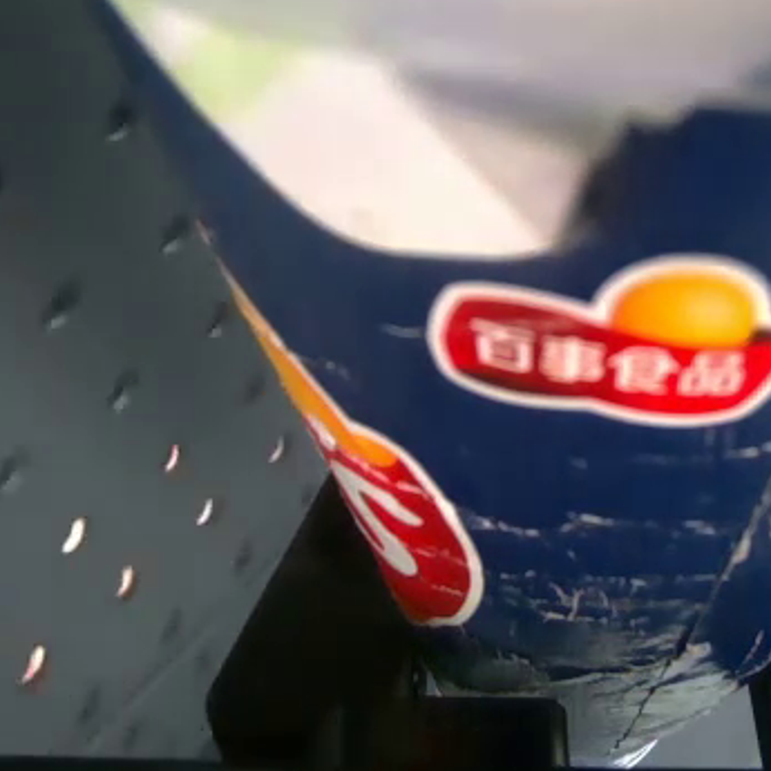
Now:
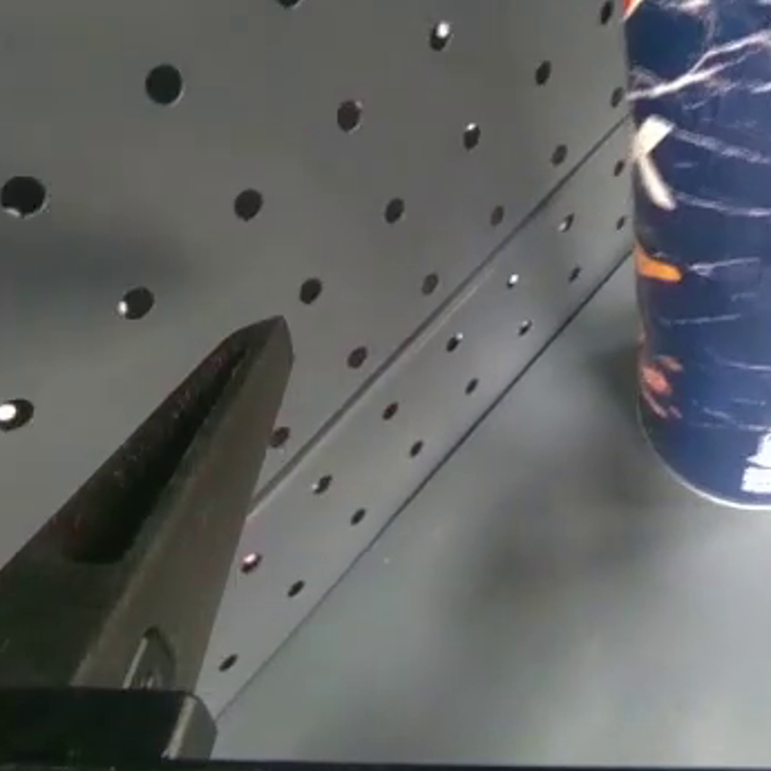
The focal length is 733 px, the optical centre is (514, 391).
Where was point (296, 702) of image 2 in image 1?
out of view
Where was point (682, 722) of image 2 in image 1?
out of view
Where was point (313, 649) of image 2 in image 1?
out of view
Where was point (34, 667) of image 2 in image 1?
on the gripper
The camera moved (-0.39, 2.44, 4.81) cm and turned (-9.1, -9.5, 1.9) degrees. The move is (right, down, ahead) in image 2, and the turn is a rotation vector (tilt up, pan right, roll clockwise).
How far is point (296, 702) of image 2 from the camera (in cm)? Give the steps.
Same point in image 1: out of view, so can't triangulate
Depth ~ 18.7 cm
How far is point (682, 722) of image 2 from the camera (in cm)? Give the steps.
Same point in image 1: out of view, so can't triangulate
Depth ~ 17.1 cm
